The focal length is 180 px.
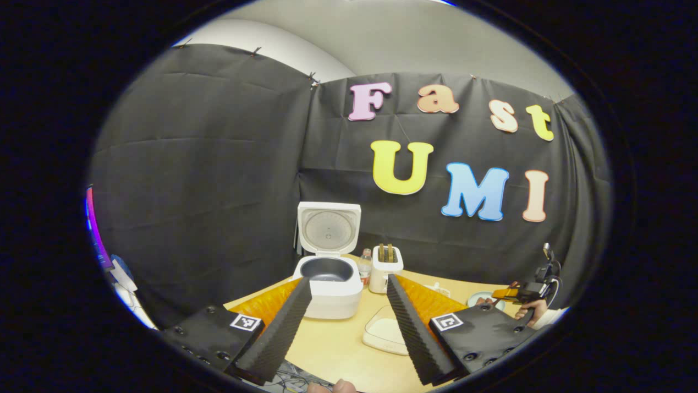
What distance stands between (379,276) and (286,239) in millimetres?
760

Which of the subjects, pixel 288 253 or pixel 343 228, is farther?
pixel 288 253

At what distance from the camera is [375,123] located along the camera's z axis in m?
1.010

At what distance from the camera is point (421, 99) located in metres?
0.858

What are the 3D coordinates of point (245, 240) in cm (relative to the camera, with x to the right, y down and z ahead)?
(-61.2, 29.3, 87.5)

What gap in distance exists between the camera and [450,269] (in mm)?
802

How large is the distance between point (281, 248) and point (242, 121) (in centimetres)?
97.8

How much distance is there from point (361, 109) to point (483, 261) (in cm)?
130.8

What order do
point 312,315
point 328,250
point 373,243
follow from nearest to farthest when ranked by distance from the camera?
point 312,315
point 328,250
point 373,243

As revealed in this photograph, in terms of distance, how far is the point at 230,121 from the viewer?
722 millimetres

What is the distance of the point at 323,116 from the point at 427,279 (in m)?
1.388

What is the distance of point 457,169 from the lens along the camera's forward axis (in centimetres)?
79.0

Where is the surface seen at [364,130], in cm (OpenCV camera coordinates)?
(9.8, -48.0, 104.4)

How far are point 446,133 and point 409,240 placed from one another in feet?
2.356

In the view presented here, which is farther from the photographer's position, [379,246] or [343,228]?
[379,246]

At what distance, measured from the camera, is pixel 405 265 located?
0.945m

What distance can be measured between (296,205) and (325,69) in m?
2.398

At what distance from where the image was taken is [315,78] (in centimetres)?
126.9

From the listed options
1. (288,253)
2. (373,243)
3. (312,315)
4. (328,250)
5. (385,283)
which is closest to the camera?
(312,315)

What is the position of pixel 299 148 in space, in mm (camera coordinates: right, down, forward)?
(-364, -404, 1216)

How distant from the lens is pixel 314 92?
4.066 ft

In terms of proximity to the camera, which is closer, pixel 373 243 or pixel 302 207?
pixel 302 207

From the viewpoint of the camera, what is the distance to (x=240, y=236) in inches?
33.49
